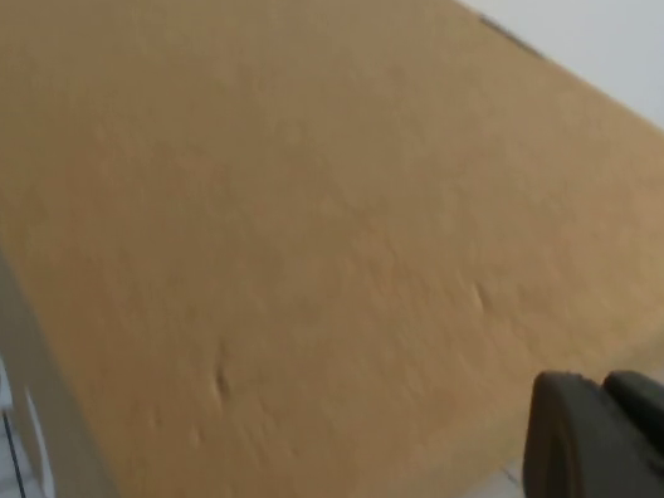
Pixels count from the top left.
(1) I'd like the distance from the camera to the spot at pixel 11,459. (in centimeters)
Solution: roughly 51.2 centimeters
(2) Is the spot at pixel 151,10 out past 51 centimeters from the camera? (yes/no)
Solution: no
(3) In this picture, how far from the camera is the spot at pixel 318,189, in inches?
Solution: roughly 12.1 inches
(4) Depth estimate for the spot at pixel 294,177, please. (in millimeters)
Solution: roughly 312 millimeters
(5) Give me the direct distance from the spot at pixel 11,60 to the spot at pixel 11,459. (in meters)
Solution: roughly 0.292 meters
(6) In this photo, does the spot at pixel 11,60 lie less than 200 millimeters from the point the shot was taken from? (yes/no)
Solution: no
